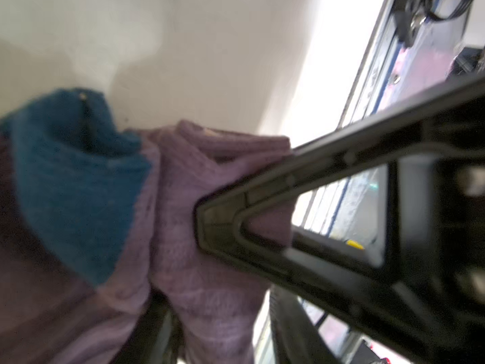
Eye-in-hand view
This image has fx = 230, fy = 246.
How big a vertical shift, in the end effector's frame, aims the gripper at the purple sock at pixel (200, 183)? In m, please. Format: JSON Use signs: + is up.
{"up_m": 0.049}
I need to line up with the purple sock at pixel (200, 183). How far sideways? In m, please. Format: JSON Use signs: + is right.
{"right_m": -0.007}
